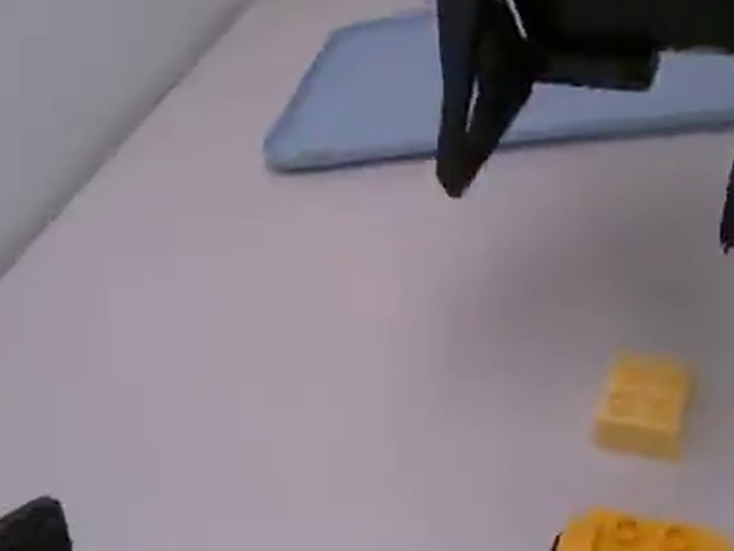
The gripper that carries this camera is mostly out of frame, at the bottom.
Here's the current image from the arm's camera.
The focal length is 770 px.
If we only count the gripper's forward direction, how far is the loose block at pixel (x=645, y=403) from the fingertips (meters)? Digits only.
0.182

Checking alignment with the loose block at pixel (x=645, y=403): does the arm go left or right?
right

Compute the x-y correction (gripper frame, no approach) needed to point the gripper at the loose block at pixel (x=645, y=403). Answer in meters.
right 0.082 / down 0.115

